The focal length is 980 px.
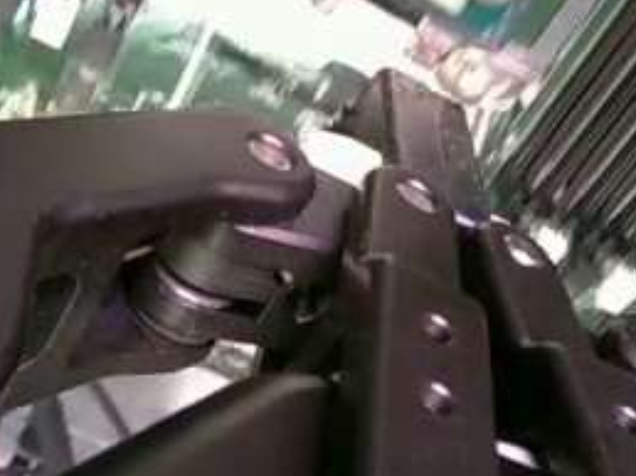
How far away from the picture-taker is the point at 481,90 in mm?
209

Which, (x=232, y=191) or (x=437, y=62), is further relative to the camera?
(x=437, y=62)

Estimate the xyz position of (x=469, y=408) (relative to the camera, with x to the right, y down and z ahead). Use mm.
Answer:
(14, 15, 88)

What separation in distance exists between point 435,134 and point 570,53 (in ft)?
0.226

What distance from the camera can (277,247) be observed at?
116mm

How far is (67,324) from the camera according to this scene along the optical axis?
10.3 centimetres

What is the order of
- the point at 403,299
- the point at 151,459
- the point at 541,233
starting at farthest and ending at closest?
the point at 541,233
the point at 403,299
the point at 151,459

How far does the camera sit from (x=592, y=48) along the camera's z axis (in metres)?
0.206

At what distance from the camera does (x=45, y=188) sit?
0.092 meters

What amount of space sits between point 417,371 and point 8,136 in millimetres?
46

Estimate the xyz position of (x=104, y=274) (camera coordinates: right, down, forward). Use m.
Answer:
(-0.023, 0.004, 0.104)

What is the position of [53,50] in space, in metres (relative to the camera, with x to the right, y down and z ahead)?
(-0.059, -0.042, 0.215)

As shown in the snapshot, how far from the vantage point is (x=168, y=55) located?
0.214m

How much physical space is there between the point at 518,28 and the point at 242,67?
6.0cm

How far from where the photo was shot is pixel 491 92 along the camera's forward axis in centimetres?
21.0

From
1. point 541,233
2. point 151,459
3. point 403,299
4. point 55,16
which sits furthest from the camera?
point 541,233

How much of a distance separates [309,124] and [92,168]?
12.7 cm

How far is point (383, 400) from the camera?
0.083 metres

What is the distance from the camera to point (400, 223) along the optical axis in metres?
0.119

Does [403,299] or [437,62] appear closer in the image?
[403,299]

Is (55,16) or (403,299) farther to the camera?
(55,16)

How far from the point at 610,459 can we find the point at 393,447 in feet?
0.078
